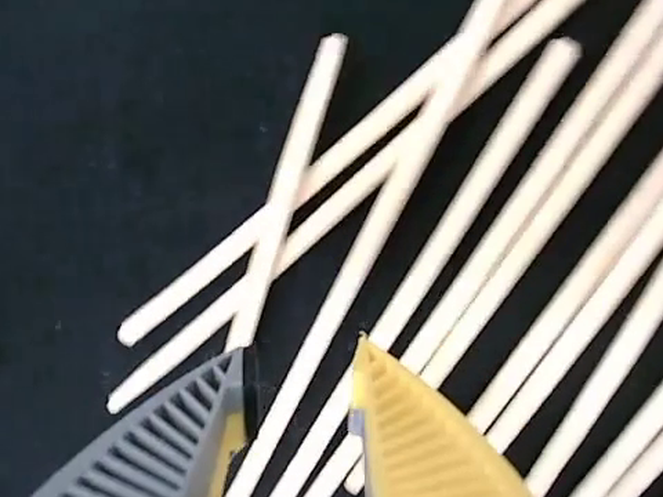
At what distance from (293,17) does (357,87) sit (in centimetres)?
2.2

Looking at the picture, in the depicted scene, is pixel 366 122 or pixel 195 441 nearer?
pixel 195 441

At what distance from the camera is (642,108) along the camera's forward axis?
0.467 feet

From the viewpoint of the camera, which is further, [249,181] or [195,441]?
[249,181]

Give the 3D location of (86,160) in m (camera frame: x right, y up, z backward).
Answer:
(-0.062, 0.022, -0.155)

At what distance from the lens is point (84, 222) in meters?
0.158

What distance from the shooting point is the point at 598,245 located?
144 millimetres

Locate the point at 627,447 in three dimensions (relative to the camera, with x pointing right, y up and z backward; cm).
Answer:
(6.9, -4.7, -15.2)

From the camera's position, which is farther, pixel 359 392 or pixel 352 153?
pixel 352 153

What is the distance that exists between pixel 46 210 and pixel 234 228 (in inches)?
1.97

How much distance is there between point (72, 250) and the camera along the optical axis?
0.160m

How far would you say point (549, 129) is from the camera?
0.145 meters

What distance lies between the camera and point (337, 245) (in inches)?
6.01

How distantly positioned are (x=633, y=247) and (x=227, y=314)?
9.3cm

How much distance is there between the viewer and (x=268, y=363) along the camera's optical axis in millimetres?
159

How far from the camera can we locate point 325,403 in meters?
0.159

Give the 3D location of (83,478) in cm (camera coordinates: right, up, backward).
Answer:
(-3.6, -3.3, -8.8)

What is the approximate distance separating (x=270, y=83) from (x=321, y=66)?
0.014 metres

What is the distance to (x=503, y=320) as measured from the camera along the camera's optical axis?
15.2 cm

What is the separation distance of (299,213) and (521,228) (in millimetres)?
51

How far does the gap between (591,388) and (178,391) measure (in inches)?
3.80
